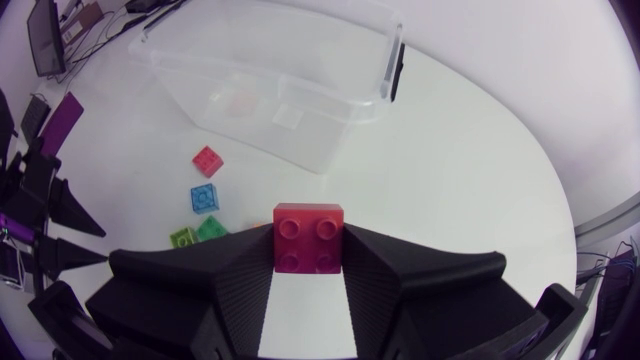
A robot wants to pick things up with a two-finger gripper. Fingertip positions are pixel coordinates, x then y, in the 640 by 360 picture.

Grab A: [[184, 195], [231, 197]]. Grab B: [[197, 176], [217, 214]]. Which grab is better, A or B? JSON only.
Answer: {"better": "A", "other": "blocked"}

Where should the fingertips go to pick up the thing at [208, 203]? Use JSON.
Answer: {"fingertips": [[188, 204], [225, 195]]}

